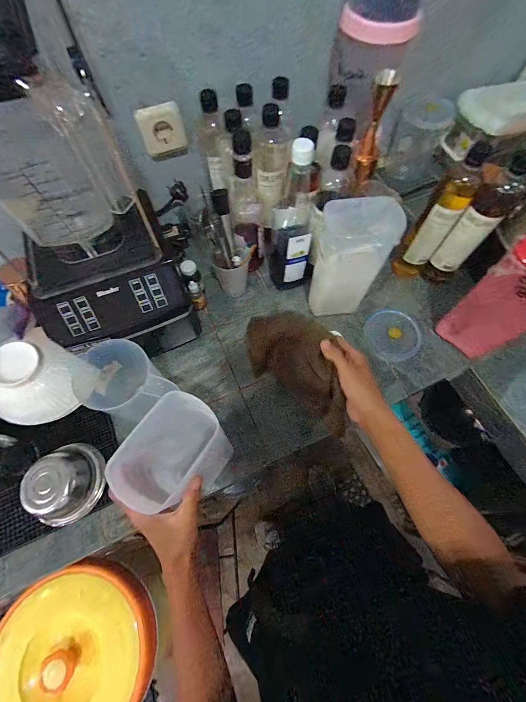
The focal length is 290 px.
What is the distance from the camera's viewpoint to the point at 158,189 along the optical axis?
62.3 cm

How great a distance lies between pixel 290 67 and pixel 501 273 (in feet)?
1.73

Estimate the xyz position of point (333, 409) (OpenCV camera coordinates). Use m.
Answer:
(0.108, 0.089, 0.442)

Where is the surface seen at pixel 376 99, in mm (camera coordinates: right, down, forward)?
(206, -457, 528)

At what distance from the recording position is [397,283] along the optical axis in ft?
2.26

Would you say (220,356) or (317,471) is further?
(220,356)

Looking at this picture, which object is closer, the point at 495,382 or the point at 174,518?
the point at 174,518

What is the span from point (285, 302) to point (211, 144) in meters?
0.35

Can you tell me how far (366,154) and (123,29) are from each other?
0.47m

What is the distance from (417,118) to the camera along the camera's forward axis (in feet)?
2.57

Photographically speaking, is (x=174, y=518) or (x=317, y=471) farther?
(x=317, y=471)

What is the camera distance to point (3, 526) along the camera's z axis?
1.831ft

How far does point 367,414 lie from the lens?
0.40 meters

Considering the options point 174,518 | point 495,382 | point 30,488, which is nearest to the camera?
point 174,518

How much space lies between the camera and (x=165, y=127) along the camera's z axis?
1.808 feet

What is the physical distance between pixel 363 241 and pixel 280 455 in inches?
16.11

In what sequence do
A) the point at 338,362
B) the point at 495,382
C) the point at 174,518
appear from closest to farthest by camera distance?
1. the point at 174,518
2. the point at 338,362
3. the point at 495,382

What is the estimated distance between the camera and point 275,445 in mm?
538

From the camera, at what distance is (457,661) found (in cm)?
34.9

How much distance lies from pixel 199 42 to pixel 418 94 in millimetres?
598

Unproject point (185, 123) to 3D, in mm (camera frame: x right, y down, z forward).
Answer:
(-148, -436, 557)

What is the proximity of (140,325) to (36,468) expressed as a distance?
287 mm

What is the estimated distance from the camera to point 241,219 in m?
0.60
